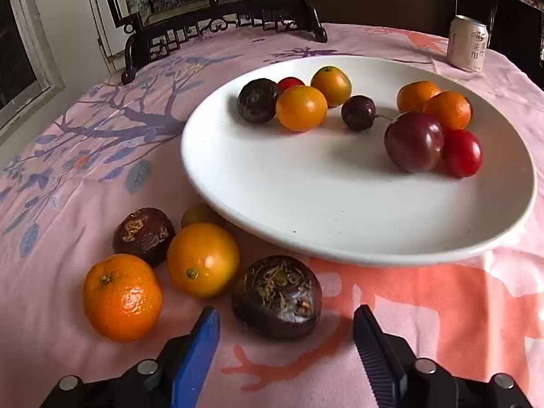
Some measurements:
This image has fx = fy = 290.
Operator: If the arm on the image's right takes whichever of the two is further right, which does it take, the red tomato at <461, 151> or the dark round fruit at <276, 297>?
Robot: the red tomato
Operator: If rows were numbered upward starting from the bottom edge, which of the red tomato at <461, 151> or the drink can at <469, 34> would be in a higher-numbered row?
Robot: the drink can
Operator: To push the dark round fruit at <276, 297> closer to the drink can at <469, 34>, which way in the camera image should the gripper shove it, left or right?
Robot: right
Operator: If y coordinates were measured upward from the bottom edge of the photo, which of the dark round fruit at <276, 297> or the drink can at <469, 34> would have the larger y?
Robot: the drink can
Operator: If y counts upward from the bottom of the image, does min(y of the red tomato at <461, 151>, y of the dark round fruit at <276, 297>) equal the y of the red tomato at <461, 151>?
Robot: no
